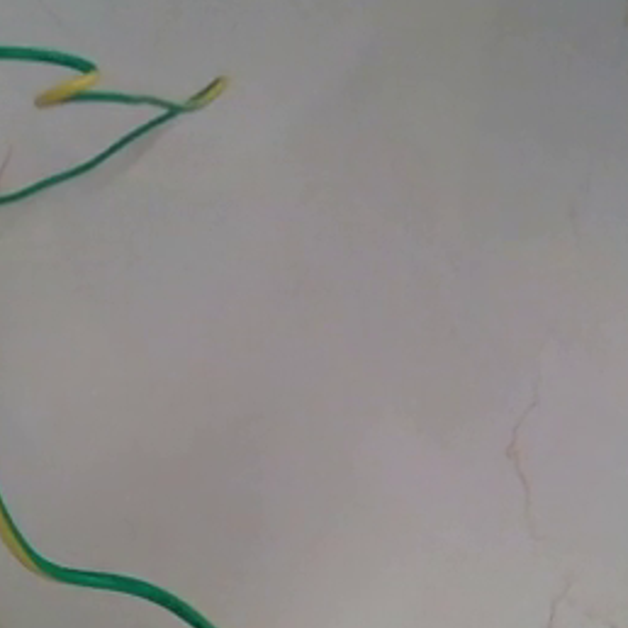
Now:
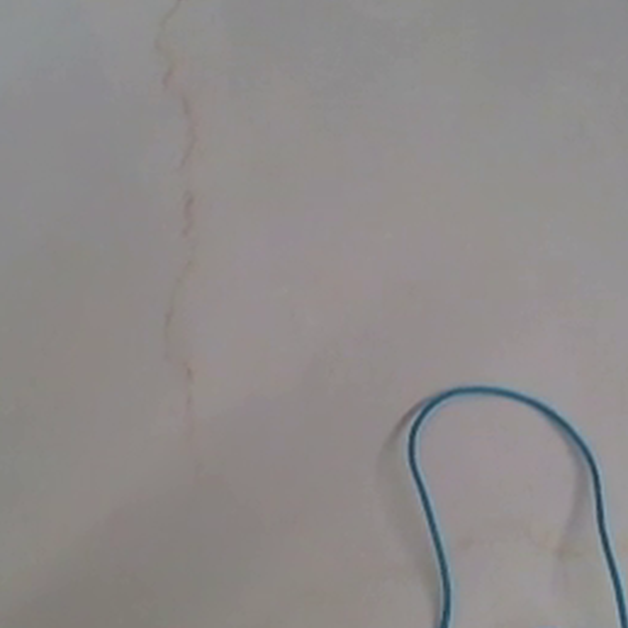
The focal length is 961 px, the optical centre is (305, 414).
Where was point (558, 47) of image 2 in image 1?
[345, 244]
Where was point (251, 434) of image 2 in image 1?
out of view
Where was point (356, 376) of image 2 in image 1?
out of view
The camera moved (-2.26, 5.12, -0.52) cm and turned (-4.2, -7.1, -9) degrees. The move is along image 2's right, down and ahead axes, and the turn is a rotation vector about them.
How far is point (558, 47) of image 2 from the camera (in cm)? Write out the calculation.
Match in image 1: (345, 244)
Lens distortion: small
With the camera's turn undone = (345, 244) rotated by (4.2, 7.1, 9) degrees = (499, 186)
Disparity in y = 186 − 47 = 139 px
Pixels from centre = 186 − 414 = -228 px
Depth = (focal length × move down − pixels from centre × move ahead) ÷ disparity = (961 × 5.12 − (-228) × (-0.52)) ÷ 139 = (4920.32 − 118.56) ÷ 139 = 4801.76 ÷ 139 = 34.5 cm
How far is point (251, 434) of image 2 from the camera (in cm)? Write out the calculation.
Match in image 1: out of view, so can't triangulate
Depth by eye ≈ 28.1 cm
